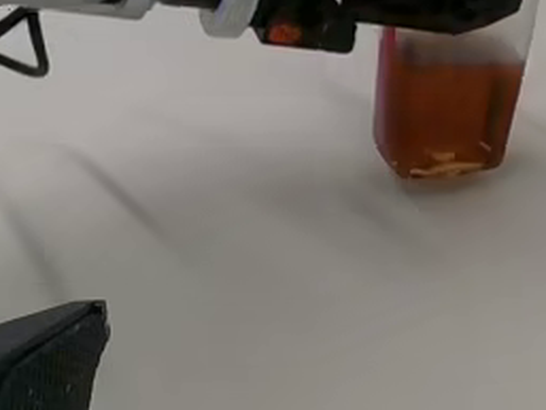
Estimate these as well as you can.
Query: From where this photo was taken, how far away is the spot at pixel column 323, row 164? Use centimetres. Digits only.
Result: 38.9
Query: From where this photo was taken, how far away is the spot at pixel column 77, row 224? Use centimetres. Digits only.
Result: 37.1
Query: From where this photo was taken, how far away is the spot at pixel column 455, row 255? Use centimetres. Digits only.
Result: 32.8
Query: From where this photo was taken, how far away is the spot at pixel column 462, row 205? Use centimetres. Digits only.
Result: 35.4
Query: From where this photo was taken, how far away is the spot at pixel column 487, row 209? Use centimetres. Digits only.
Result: 35.1
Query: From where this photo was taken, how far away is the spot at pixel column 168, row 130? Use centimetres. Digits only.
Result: 42.7
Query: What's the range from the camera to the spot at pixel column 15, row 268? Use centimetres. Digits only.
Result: 35.0
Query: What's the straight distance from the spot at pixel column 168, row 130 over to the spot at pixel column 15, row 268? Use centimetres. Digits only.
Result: 11.4
